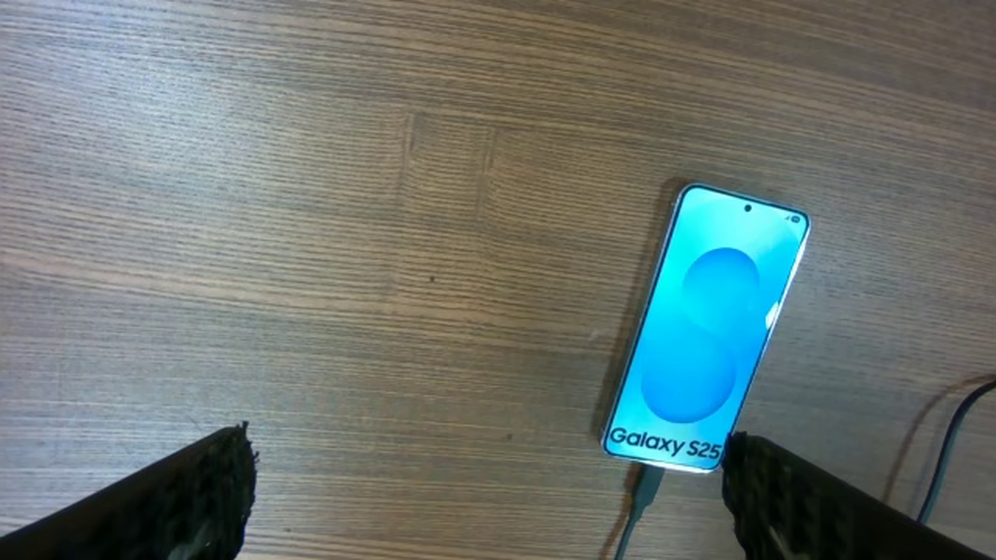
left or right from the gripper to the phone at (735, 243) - right
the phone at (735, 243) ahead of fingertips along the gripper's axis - 15.7 centimeters
